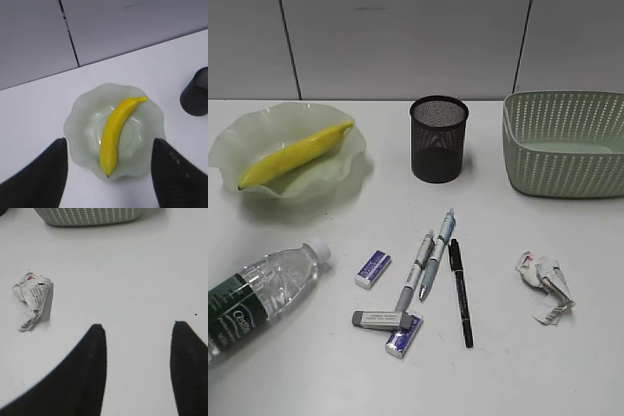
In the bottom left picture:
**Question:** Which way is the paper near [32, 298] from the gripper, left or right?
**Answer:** left

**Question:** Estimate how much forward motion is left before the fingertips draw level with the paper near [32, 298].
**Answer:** around 24.2 centimeters

